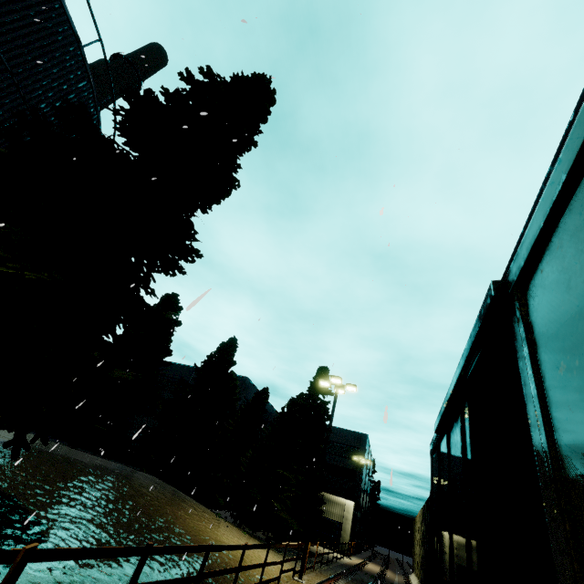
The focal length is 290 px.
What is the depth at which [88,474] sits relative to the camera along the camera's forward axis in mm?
12867

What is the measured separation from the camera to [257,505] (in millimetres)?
22062

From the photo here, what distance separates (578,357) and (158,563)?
1070 cm

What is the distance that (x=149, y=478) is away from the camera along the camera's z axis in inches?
775

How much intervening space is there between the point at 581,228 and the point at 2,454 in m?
15.4

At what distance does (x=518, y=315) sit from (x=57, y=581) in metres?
8.22

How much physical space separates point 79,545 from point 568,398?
32.2ft

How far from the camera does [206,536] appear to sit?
42.9 ft

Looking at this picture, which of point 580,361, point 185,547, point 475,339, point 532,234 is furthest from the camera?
point 185,547

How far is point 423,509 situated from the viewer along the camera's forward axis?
11.3 metres

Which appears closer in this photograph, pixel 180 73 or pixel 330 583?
pixel 180 73

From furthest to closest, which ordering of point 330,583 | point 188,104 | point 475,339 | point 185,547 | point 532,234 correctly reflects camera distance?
point 330,583 > point 188,104 > point 185,547 > point 475,339 > point 532,234

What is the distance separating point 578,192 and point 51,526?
11.0 m

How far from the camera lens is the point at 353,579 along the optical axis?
19250mm

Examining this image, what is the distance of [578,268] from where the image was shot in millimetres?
1695

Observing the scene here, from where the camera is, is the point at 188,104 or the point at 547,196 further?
the point at 188,104

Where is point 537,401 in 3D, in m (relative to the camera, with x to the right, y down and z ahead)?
(1.66, 0.74, 1.97)

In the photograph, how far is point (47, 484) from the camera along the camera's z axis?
944cm

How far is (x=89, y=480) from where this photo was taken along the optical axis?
1219 centimetres

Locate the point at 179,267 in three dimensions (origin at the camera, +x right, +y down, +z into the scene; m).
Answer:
(-4.00, -0.86, 10.37)

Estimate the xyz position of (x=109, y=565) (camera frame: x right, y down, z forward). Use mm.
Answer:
(-4097, 6120, 6539)

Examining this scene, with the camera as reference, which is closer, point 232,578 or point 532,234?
point 532,234

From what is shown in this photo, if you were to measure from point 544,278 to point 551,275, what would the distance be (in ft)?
0.37
